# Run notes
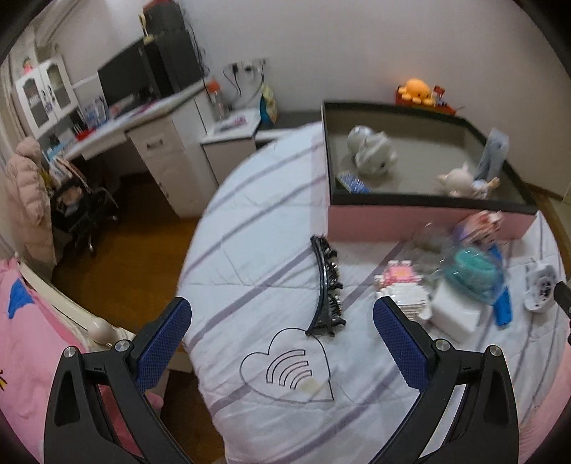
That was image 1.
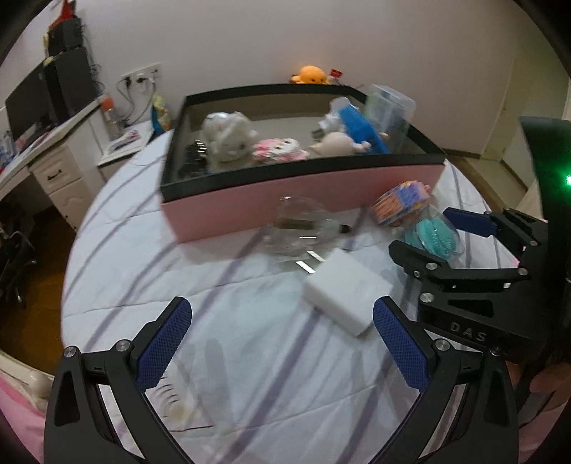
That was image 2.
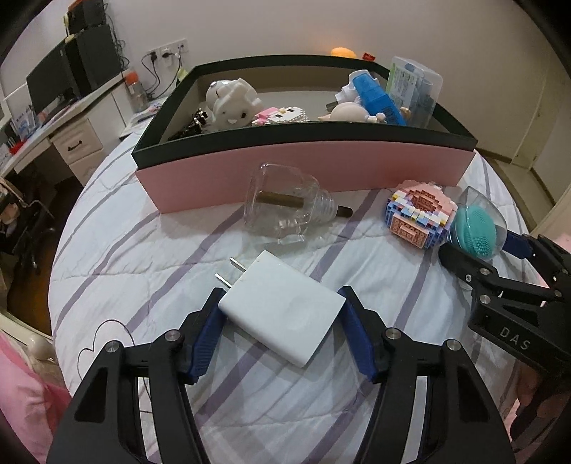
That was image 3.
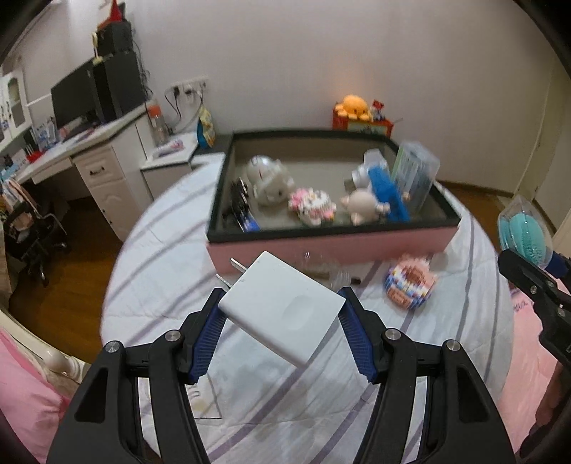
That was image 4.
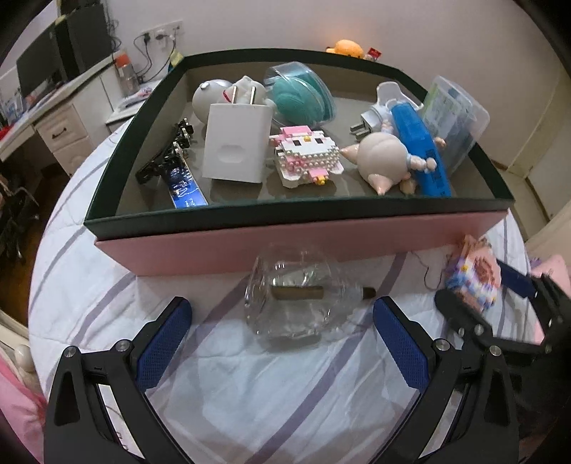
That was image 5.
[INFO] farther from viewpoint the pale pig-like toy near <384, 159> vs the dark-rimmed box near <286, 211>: The pale pig-like toy
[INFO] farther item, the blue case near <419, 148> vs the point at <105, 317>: The blue case near <419, 148>
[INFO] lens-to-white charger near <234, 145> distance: 12 cm
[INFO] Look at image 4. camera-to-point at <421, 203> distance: 26 cm
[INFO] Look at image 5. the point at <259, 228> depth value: 8 cm
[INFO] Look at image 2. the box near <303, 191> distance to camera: 16 cm
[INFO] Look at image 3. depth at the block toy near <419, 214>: 12 cm
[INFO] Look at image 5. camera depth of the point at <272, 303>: 10 cm
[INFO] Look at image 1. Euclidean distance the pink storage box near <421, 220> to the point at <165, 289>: 115 cm
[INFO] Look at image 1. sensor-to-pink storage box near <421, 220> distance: 16 cm
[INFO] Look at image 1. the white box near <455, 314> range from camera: 12 cm
